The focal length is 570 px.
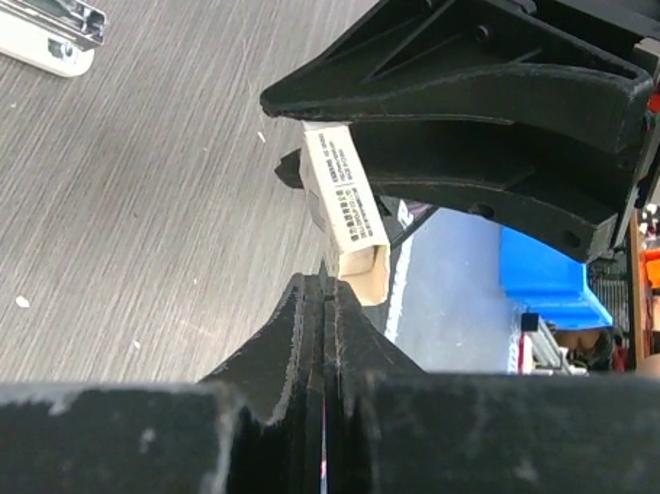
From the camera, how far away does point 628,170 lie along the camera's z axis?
176mm

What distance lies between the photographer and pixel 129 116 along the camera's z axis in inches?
11.20

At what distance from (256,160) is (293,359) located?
0.289 metres

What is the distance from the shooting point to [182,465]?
1.25 inches

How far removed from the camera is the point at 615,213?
7.41 inches

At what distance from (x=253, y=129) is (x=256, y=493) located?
13.19 inches

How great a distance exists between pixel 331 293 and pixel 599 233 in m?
0.111

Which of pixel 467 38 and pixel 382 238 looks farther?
pixel 467 38

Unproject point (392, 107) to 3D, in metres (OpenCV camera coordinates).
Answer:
(0.021, -0.047, 0.188)

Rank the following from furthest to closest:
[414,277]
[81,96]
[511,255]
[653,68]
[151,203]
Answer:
[511,255] > [414,277] > [151,203] > [81,96] > [653,68]

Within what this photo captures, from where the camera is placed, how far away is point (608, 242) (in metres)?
0.198

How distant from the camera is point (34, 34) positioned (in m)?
0.230

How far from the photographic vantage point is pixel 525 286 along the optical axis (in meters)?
0.759

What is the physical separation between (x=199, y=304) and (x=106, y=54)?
0.456 feet

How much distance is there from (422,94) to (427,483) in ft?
0.544

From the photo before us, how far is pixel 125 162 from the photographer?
11.04 inches

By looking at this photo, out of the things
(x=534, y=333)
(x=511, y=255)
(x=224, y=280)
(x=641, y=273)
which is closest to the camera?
(x=224, y=280)

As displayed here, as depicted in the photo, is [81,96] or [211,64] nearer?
[81,96]

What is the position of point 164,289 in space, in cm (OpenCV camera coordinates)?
(-8.6, 2.2, 29.8)

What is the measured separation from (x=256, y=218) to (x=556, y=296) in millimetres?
537

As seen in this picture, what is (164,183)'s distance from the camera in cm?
30.1

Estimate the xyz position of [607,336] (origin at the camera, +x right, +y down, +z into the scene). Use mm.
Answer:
(1592, 514, 3273)
